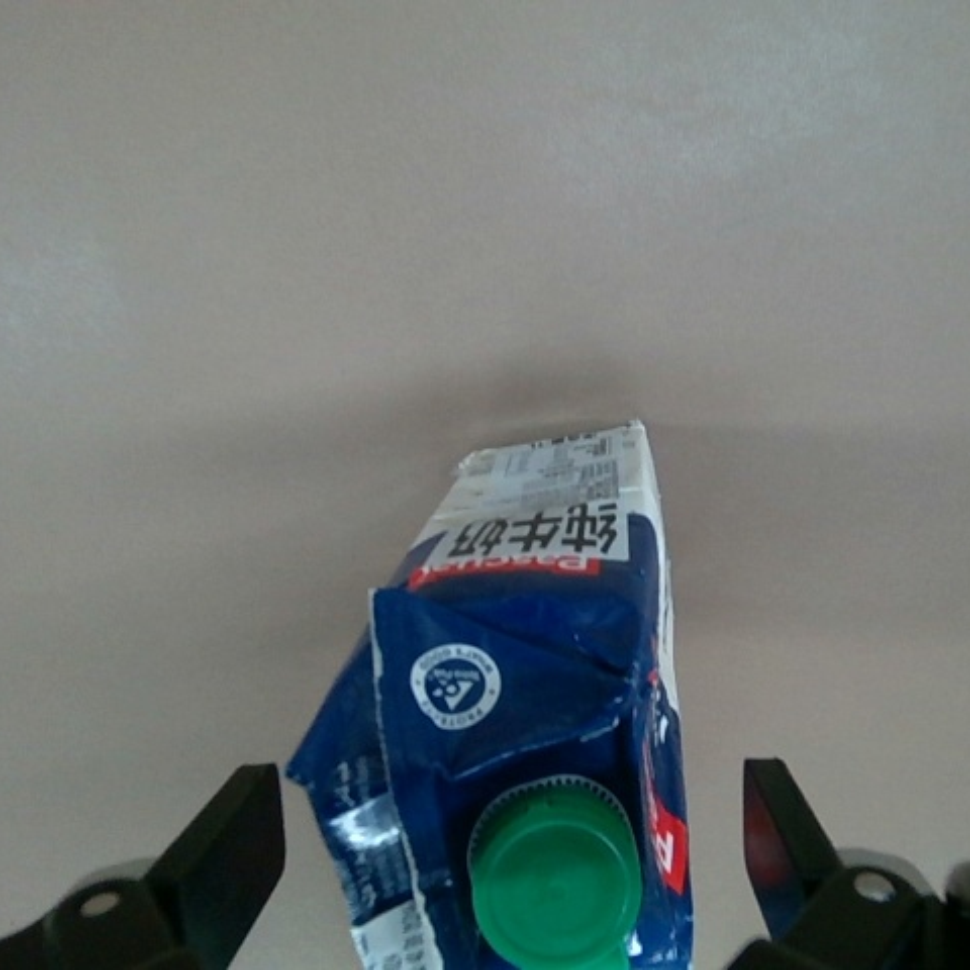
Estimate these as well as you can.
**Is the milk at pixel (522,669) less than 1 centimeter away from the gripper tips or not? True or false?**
False

